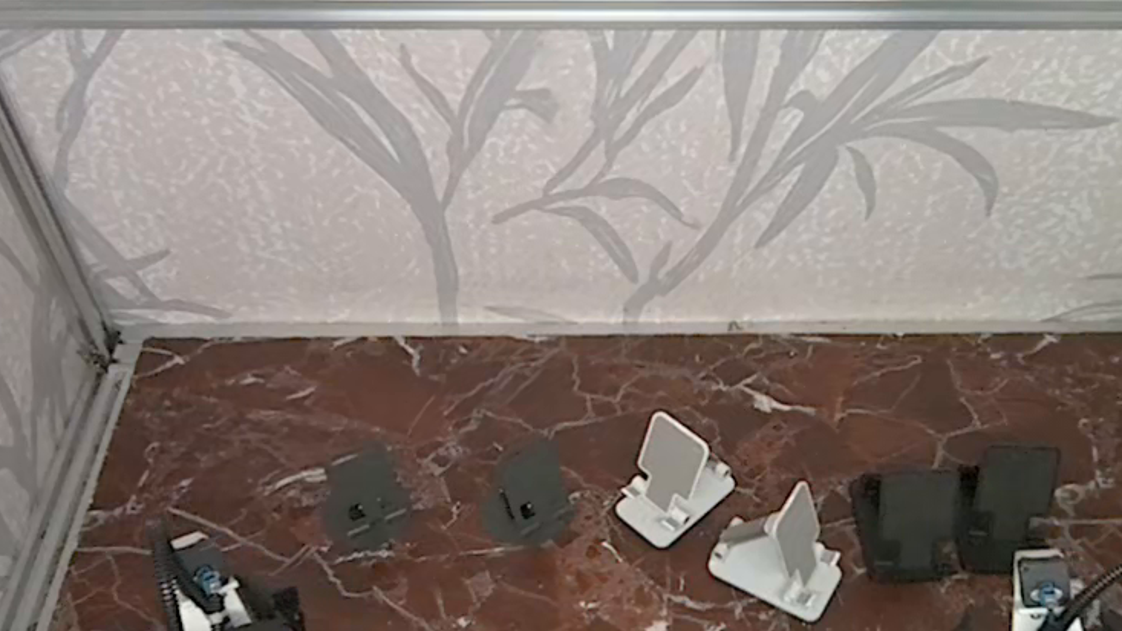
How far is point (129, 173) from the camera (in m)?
1.130
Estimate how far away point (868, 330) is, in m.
1.285
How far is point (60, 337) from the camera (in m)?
1.232
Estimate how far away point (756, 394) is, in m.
1.198
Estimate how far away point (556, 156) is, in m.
1.124
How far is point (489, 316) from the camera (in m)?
1.280
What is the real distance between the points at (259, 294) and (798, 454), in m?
0.618
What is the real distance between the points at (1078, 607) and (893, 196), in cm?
55.6
